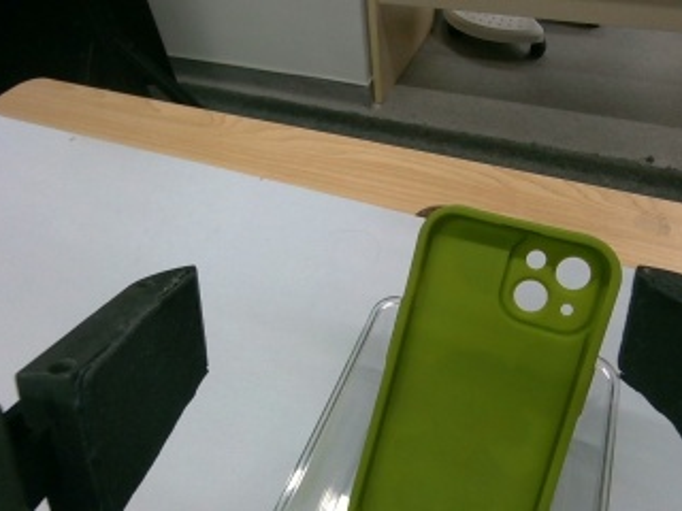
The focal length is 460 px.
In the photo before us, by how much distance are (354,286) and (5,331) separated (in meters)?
0.227

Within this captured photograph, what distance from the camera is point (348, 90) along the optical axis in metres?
1.539

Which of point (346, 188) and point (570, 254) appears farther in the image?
point (346, 188)

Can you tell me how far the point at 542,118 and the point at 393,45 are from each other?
534mm

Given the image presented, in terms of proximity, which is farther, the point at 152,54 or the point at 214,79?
the point at 214,79

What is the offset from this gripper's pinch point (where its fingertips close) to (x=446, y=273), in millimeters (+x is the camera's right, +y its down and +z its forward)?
(27, 1, 75)

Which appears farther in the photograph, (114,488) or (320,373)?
(320,373)

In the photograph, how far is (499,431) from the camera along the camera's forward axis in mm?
180

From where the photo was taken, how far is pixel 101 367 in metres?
0.064

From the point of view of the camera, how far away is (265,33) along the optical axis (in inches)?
59.10

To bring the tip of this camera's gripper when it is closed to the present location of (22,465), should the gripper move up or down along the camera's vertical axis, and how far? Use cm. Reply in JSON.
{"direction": "down", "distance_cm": 1.9}

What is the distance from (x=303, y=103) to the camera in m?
1.615

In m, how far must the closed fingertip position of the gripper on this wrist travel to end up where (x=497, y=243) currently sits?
0.083

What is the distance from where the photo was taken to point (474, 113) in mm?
1466

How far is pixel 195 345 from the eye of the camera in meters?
0.090

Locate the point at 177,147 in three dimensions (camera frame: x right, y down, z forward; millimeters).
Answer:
(-158, -105, 461)

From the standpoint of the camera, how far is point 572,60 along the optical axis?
159.9 centimetres

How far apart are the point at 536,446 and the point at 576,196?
0.243 m

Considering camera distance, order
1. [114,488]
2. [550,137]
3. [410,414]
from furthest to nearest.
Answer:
[550,137] → [410,414] → [114,488]

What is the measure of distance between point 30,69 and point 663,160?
1756 mm

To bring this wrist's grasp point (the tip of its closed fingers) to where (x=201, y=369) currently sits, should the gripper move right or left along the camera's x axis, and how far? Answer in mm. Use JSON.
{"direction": "left", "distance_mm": 43}

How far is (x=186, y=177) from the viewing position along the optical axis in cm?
39.1

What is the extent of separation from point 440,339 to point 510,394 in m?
0.035

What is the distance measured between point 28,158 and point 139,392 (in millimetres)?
455

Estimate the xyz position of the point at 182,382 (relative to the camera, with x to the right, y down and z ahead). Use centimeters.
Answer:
(-2.8, 2.3, 8.5)

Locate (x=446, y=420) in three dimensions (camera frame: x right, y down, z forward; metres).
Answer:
(0.043, 0.068, 0.187)

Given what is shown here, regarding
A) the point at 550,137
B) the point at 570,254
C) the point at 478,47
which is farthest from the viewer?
the point at 478,47
